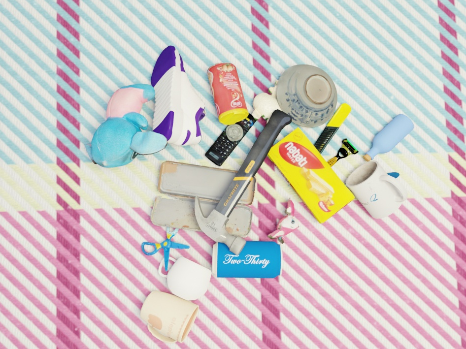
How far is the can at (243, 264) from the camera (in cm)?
97.2
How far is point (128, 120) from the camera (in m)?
0.891
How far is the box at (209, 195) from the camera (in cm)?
98.9
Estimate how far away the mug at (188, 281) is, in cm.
96.5
